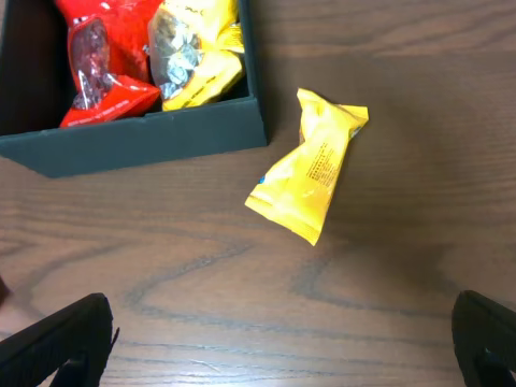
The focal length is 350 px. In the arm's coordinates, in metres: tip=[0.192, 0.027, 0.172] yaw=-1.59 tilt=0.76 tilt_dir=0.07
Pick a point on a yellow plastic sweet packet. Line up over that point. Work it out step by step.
Yellow plastic sweet packet: pixel (290, 198)
Going straight down, the gripper lands at: (296, 314)
Error right in the picture: about -0.003 m
Error up in the picture: about 0.088 m
Picture right, in the arm's axes = (cos(yaw), sin(yaw)) = (cos(-1.59), sin(-1.59)) = (-0.019, -1.000)
Picture up, in the arm's axes = (-sin(yaw), cos(yaw)) = (1.000, -0.019)
Move = error right * picture right + error up * picture up = -0.003 * (-0.019, -1.000) + 0.088 * (1.000, -0.019) = (0.088, 0.001) m
Target = tip + move = (0.192, 0.027) + (0.088, 0.001) = (0.280, 0.028) m
Length of the move = sqrt(0.088^2 + 0.001^2) = 0.088 m
Lined up before the move (within 0.02 m)? 0.088 >= 0.02, so no
